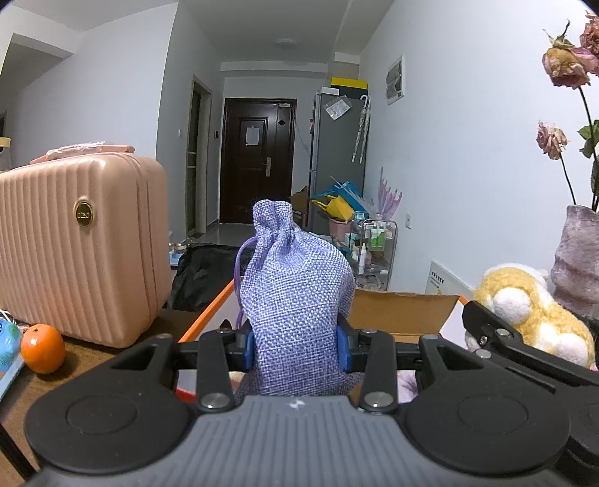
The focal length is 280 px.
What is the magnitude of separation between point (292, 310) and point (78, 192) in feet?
0.847

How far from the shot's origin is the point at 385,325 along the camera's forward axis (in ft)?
1.252

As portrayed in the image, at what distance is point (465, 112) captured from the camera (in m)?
0.971

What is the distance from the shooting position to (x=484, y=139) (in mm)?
863

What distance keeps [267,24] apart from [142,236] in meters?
3.372

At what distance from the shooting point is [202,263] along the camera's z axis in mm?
1102

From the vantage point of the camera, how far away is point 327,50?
3.132m

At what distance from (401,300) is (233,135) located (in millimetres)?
4488

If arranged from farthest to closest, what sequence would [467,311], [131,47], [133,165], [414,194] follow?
[131,47]
[414,194]
[133,165]
[467,311]

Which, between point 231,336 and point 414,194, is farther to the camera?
point 414,194

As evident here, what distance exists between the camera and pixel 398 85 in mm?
1683

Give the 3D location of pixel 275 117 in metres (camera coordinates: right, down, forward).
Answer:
(-0.359, -2.155, 4.175)

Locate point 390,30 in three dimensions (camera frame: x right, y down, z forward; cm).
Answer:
(78.9, -186.9, 174.2)

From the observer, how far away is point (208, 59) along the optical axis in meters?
3.014

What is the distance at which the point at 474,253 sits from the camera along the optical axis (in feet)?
3.183

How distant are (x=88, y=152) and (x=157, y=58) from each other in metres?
2.562

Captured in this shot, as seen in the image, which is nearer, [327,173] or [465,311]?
[465,311]

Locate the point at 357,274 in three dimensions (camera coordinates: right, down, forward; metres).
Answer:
(0.413, 0.167, 1.919)

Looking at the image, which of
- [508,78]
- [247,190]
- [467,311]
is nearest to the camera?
[467,311]

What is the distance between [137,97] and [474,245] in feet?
9.224

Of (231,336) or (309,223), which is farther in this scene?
(309,223)

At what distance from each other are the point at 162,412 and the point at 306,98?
472.7 centimetres

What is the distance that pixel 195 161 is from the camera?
3.480 meters
